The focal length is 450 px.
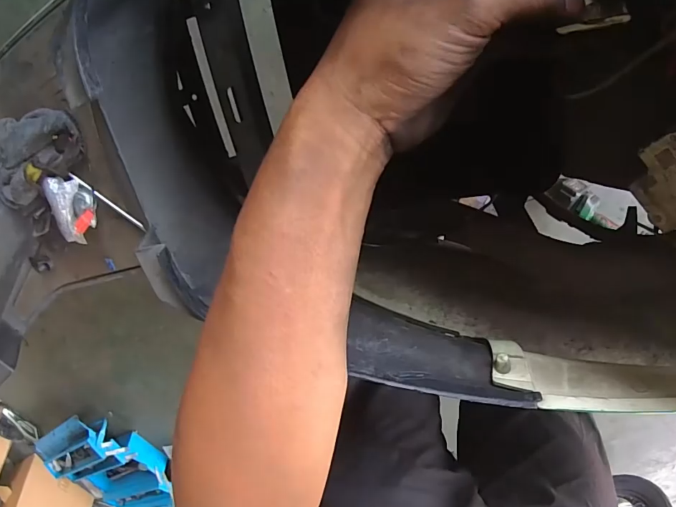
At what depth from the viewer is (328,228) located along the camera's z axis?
190 mm

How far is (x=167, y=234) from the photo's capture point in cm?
30.8

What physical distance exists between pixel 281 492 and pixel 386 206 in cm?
26.6

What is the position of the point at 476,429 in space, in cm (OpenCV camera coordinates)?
(16.9, 22.0, 50.6)

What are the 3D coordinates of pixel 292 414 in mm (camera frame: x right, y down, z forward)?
(-23, 74, 198)

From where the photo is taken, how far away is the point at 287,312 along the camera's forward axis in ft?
0.63

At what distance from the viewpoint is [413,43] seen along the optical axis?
14.5 cm

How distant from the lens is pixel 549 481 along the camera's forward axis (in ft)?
1.24

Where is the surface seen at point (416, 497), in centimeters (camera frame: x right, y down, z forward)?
(7.0, 24.4, 39.2)

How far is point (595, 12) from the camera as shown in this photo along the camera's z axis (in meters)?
0.16

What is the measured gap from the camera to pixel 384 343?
0.883 ft

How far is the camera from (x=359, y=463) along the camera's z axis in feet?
1.39

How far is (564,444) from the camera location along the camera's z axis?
398 millimetres

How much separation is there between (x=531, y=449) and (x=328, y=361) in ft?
1.15
